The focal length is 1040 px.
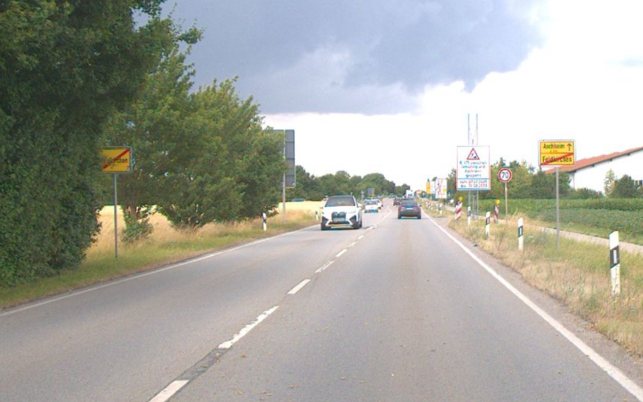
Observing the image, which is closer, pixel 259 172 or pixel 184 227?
pixel 184 227

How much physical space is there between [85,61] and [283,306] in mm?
8262

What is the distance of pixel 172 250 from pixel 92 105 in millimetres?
10592

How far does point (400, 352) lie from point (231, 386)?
240cm

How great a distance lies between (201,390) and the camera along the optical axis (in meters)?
8.39

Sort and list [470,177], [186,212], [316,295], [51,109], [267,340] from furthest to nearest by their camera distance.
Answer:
[470,177] > [186,212] > [51,109] > [316,295] > [267,340]

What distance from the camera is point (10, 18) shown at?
15416 millimetres

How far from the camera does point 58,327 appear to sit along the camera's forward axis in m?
13.5

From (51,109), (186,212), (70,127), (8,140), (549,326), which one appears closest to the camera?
(549,326)

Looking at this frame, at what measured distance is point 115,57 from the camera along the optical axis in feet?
72.4

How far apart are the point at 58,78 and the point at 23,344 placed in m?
8.96

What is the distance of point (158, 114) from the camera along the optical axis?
34.0 meters

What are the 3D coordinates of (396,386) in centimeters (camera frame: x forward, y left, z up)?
(861, -63, -147)

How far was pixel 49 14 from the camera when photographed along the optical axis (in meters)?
15.8

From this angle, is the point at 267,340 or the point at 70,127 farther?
the point at 70,127

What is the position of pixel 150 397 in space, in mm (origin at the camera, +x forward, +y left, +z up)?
(8251, 1318, -1453)

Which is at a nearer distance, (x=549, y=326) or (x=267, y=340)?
(x=267, y=340)

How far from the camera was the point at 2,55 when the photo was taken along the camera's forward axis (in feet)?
52.4

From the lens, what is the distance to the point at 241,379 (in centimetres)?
887

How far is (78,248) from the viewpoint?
971 inches

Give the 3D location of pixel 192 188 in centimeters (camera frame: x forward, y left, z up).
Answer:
(4336, 527, 50)

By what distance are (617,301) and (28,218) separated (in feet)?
38.7

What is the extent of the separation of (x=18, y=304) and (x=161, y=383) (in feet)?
29.2
